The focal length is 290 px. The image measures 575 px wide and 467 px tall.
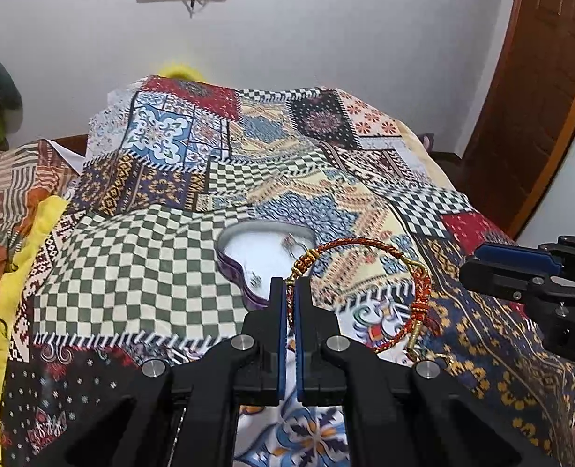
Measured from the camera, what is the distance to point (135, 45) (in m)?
0.97

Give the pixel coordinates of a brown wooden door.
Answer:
(548, 76)

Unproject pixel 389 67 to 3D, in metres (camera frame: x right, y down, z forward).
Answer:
(0.594, -0.954, 1.395)

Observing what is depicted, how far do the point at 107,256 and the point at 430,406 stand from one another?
0.30 meters

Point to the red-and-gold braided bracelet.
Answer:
(421, 300)

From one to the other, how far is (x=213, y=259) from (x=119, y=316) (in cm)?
11.7

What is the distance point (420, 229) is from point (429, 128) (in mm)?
1854

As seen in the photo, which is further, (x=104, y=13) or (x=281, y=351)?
(x=104, y=13)

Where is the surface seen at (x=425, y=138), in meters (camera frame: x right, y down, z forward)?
(0.829, -0.562, 1.523)

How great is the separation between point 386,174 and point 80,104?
4.683 feet

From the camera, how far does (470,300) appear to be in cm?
24.2

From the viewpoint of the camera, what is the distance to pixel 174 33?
3.258ft

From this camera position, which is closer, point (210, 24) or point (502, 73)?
point (210, 24)

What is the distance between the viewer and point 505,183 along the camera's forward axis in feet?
4.91

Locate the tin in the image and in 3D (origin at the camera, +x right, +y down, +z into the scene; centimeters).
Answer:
(244, 249), at (-4.3, 1.6, 28.4)

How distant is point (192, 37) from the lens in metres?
1.04

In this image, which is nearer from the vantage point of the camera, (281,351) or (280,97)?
(281,351)

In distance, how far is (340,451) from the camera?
0.14m

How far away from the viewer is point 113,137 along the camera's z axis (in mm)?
444

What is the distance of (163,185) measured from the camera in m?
0.42

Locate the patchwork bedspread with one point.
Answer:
(141,267)
